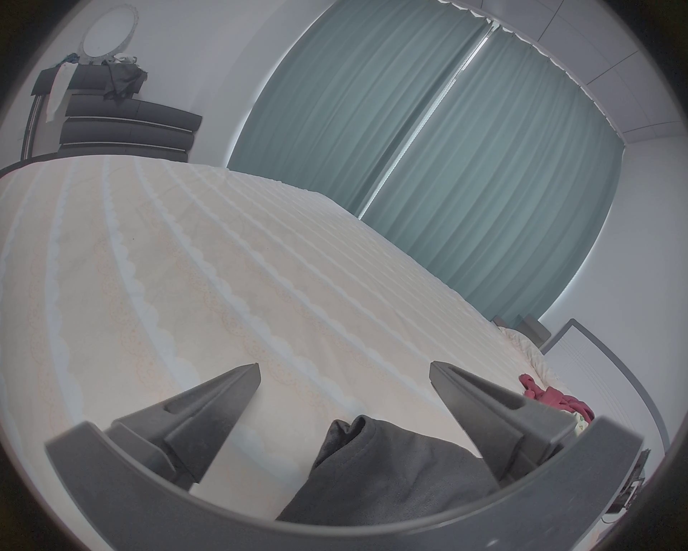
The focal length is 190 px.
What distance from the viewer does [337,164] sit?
53.09 inches

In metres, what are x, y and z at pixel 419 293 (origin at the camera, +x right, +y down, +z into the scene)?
(0.230, 0.056, 0.539)

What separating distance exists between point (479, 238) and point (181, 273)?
1573mm

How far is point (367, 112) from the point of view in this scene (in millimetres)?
1153

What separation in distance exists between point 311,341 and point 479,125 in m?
1.71

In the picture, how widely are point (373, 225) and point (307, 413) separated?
4.578 ft

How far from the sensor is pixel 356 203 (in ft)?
4.57

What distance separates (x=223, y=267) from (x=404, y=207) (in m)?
1.34

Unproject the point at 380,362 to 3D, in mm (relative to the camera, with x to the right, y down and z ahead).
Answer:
(45, 105, 209)

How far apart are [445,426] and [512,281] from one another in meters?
1.59

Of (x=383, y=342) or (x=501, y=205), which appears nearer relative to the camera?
(x=383, y=342)

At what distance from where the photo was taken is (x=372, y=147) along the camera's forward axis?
123.3 cm

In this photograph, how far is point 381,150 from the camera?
3.991 feet

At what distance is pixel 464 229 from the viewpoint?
1.19m

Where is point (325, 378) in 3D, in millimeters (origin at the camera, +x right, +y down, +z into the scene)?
(-16, 94, 154)

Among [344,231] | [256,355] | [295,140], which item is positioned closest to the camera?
[256,355]

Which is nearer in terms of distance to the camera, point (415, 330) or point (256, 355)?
point (256, 355)

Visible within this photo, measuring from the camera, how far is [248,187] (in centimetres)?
47.8

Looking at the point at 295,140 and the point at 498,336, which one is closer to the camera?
the point at 498,336

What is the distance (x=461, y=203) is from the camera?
1.15 m

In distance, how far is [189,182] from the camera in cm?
30.0

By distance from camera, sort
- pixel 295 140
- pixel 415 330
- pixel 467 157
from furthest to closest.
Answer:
1. pixel 295 140
2. pixel 467 157
3. pixel 415 330

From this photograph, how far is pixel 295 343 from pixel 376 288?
245 millimetres
